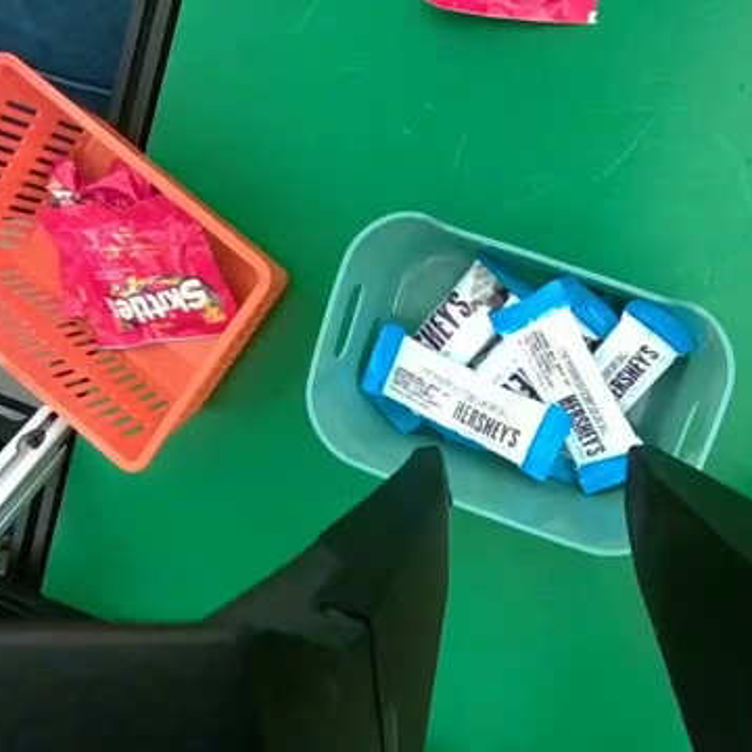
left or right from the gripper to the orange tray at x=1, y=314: left
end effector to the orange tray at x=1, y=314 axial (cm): 21
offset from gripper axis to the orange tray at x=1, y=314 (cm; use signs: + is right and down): -23, 3
